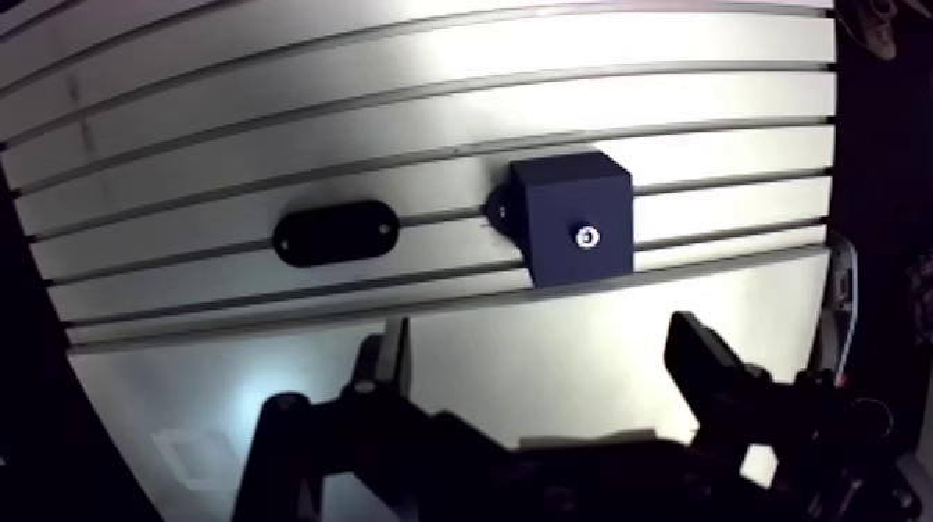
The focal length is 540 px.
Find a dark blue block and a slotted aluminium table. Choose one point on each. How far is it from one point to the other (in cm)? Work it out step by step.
Dark blue block: at (569, 222), depth ~ 35.2 cm
Slotted aluminium table: at (415, 85), depth ~ 37.7 cm
Difference across the image ~ 14.8 cm
Depth difference = 37.7 - 35.2 = 2.5 cm
Total distance = sqrt(difference across the image**2 + depth difference**2) = sqrt(14.8**2 + 2.5**2) = 15.0 cm
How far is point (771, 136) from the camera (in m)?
0.393
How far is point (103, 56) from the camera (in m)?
0.353
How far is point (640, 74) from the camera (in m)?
0.377
